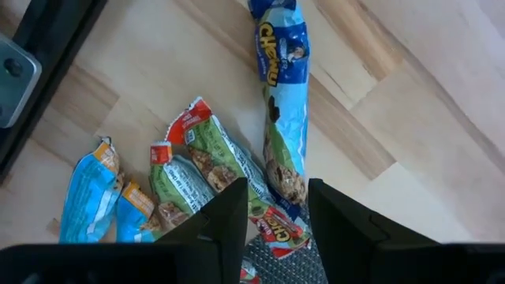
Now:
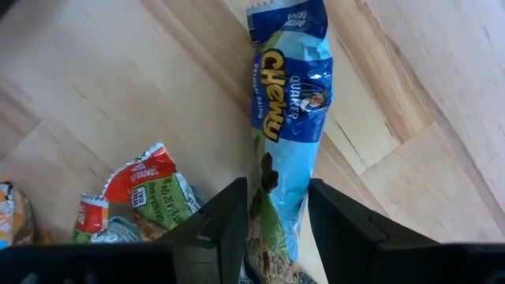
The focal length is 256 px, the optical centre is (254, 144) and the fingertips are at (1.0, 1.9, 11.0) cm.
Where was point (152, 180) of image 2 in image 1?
[197, 123]
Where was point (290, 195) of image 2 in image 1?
[291, 123]
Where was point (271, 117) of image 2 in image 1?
[271, 70]
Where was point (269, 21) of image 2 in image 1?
[262, 3]
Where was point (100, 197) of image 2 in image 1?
[165, 140]
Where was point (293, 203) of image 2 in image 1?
[294, 129]
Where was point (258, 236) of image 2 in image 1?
[272, 157]
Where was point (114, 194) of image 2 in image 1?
[173, 137]
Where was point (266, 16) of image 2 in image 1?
[260, 0]
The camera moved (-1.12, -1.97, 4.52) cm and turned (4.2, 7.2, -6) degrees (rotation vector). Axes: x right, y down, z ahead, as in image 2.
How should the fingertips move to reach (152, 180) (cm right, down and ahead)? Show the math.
Match in image 1: (197, 123)
Lens distortion: small
With the camera's turn undone = (197, 123) rotated by (-4.2, -7.2, 6) degrees = (164, 134)
Parallax in y = 134 - 180 = -46 px
Pixels from centre = 134 - 144 = -10 px
Depth = (focal length × move down - pixels from centre × move ahead) / parallax = (256 × (-1.97) - (-10) × 4.52) / (-46) = (-504.32 - (-45.2)) / (-46) = -459.12 / (-46) = 10.0 cm
Right of the camera = (x - centre x) × depth / focal length = (152 - 254) × 10.0 / 256 = -4.0 cm
Down from the camera = (y - centre y) × depth / focal length = (180 - 144) × 10.0 / 256 = 1.4 cm
Offset = (right, down, depth) - fingertips = (-4.0, 1.4, 10.0) - (1.0, 1.9, 11.0) = (-5.0, -0.5, -1.0) cm
Between the fingers? no
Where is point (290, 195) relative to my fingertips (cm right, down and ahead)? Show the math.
Match in image 1: (291, 123)
Lens distortion: small
With the camera's turn undone = (291, 123) rotated by (-4.2, -7.2, 6) degrees = (260, 144)
Parallax in y = 144 - 195 = -51 px
Pixels from centre = 144 - 144 = 0 px
Depth = (focal length × move down - pixels from centre × move ahead) / parallax = (256 × (-1.97) - 0 × 4.52) / (-51) = (-504.32 - 0) / (-51) = -504.32 / (-51) = 9.9 cm
Right of the camera = (x - centre x) × depth / focal length = (290 - 254) × 9.9 / 256 = 1.4 cm
Down from the camera = (y - centre y) × depth / focal length = (195 - 144) × 9.9 / 256 = 2.0 cm
Offset = (right, down, depth) - fingertips = (1.4, 2.0, 9.9) - (1.0, 1.9, 11.0) = (0.4, 0.1, -1.1) cm
Between the fingers? yes
